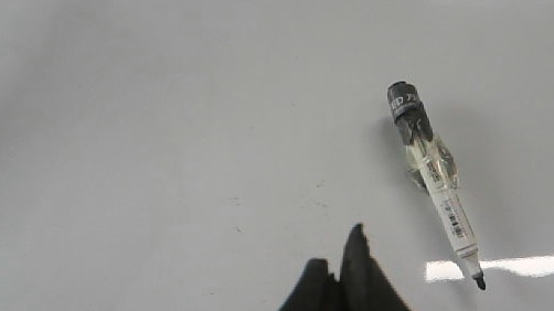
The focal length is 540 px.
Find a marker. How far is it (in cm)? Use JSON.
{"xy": [436, 182], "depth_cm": 32.9}
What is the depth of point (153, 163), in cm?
37.1
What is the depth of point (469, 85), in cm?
36.9
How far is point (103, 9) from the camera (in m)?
0.41
